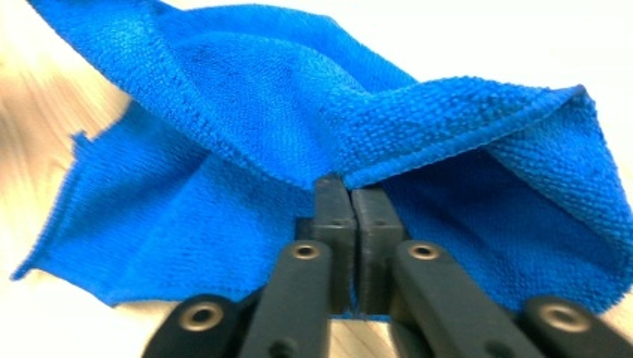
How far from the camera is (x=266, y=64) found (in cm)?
13.5

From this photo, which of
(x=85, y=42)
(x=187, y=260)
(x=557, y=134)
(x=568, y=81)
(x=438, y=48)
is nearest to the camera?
(x=557, y=134)

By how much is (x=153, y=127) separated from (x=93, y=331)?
0.285 feet

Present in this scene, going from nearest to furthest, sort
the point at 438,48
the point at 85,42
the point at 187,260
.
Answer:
1. the point at 187,260
2. the point at 85,42
3. the point at 438,48

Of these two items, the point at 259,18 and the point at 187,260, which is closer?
the point at 187,260

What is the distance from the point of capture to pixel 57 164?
0.604 ft

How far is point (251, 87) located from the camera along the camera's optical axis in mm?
132

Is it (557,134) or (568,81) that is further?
(568,81)

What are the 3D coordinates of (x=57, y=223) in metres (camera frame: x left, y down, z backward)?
(0.099, 0.017, -0.123)

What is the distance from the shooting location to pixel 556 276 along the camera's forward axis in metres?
0.085

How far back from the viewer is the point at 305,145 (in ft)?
0.362

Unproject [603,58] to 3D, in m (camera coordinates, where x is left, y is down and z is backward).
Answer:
(-0.142, -0.059, -0.159)

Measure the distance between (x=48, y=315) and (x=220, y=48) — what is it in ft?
0.450

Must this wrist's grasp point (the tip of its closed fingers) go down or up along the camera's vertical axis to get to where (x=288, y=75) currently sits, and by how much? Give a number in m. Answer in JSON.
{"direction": "up", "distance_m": 0.047}

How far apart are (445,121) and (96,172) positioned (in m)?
0.123

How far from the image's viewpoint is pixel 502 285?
0.090 metres

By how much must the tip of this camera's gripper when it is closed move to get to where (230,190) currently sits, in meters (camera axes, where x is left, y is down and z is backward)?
(0.039, -0.002, -0.003)

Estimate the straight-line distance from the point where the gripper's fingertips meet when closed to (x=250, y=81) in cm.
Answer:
6.3

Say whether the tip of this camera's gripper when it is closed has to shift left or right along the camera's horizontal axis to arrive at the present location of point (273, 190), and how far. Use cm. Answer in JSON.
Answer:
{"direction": "left", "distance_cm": 2.3}

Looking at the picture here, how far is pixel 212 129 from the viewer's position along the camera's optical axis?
0.345ft

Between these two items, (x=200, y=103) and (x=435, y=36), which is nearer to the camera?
(x=200, y=103)

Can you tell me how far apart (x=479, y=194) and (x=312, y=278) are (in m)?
0.063

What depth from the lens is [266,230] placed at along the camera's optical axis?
0.107 metres

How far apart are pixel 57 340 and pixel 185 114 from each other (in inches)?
4.31

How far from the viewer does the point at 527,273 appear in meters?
0.089

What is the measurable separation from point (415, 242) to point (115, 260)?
0.105 meters

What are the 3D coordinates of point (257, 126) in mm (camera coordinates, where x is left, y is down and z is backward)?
(22, -20, -121)
